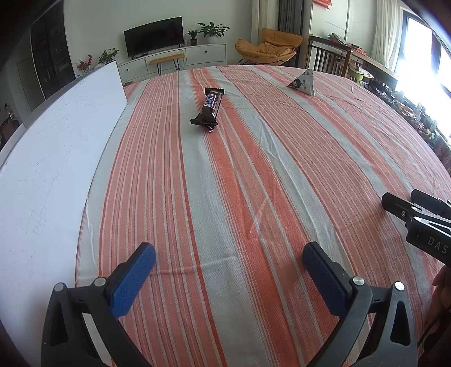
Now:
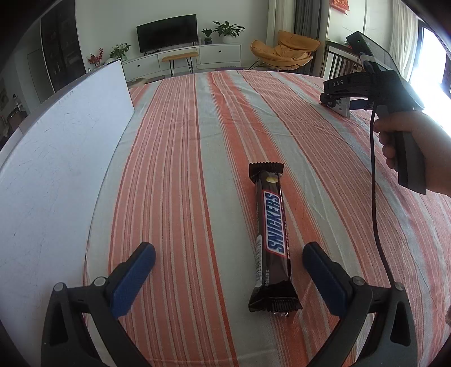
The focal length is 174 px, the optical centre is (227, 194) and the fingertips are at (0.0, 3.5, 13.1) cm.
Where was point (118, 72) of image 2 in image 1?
[113, 71]
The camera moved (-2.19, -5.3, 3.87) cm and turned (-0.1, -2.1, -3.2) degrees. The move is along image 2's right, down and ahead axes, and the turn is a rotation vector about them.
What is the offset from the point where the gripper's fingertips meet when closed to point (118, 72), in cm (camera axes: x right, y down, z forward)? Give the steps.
Match in image 1: (113, 71)
Lens distortion: too large to triangulate
Depth by eye ≈ 16.3 cm
Right of the camera ≈ -15.5 cm
Down from the camera ≈ -17.2 cm
Offset = (right, down, depth) − fingertips = (-15.5, -17.2, 16.3) − (0.0, 3.5, 13.1) = (-15.5, -20.7, 3.2) cm
Would closing now pinch that exact spot? no
